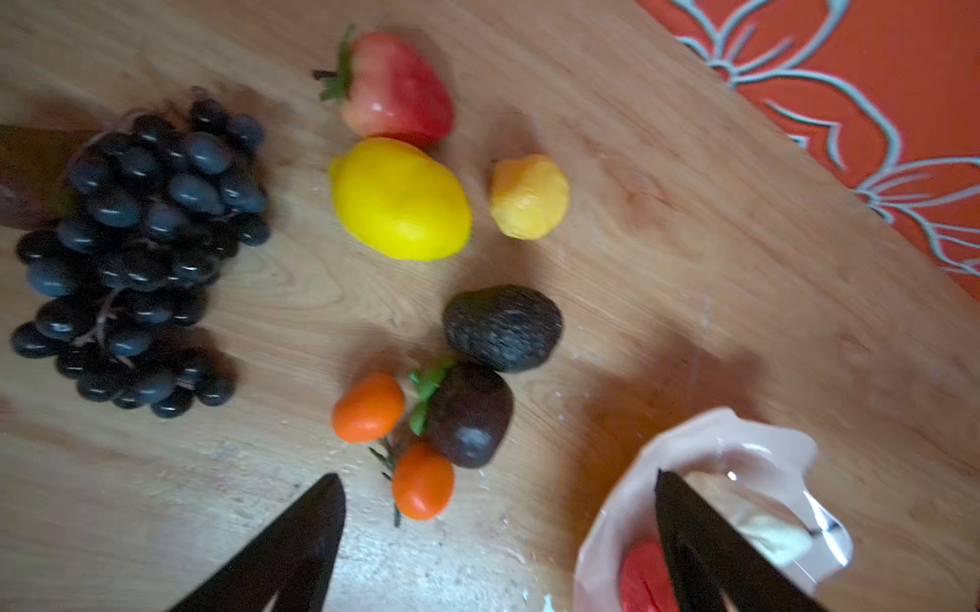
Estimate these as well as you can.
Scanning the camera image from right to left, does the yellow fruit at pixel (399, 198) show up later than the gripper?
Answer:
yes
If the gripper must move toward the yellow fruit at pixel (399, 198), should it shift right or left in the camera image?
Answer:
left
